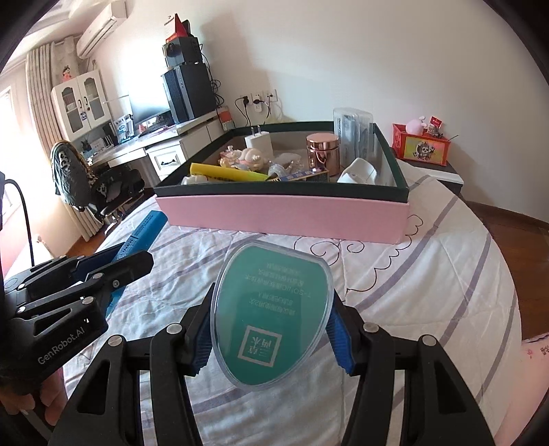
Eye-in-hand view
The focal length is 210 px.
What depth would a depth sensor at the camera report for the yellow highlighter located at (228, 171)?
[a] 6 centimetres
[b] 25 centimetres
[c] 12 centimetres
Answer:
b
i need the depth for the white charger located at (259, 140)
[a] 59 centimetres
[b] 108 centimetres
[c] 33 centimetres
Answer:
c
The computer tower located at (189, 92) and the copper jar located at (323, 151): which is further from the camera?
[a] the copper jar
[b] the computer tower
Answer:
b
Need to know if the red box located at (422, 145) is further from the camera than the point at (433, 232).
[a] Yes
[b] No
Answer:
a
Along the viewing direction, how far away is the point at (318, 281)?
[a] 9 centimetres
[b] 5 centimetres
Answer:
a
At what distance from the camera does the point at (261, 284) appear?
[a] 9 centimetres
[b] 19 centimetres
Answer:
a
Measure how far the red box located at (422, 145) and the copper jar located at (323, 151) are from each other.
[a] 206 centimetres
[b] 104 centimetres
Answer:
b
